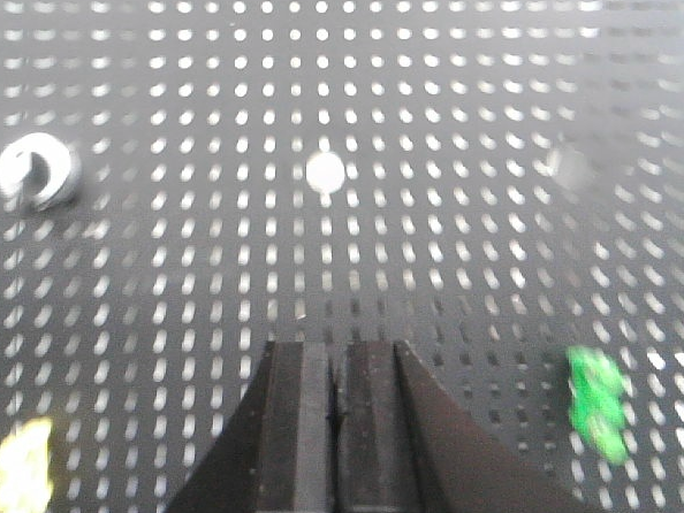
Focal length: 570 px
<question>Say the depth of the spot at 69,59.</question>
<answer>~325 mm.</answer>
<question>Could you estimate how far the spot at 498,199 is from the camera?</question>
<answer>~334 mm.</answer>
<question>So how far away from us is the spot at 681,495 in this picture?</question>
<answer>~344 mm.</answer>
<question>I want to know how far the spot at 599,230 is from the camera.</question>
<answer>~335 mm.</answer>
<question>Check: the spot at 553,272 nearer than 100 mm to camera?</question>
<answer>No.</answer>
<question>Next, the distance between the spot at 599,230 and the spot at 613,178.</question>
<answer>~33 mm.</answer>
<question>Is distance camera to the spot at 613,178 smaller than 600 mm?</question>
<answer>Yes.</answer>
